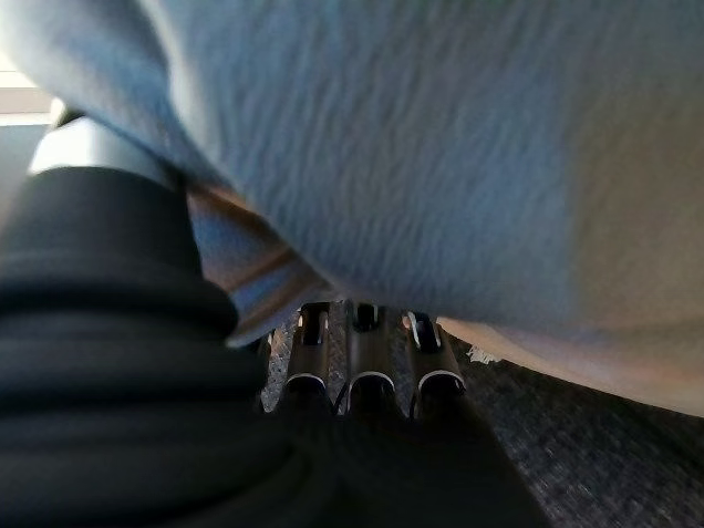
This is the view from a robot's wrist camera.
The point at (566, 42) appears at a camera distance of 0.047 m.
From where the picture was taken, the cushion at (418, 143) is about 0.056 m away.
As the crow flies, the point at (566, 42) to the cushion at (418, 143) is 0.022 m.
Judging by eye, the point at (382, 146) is 0.056 m from the camera.
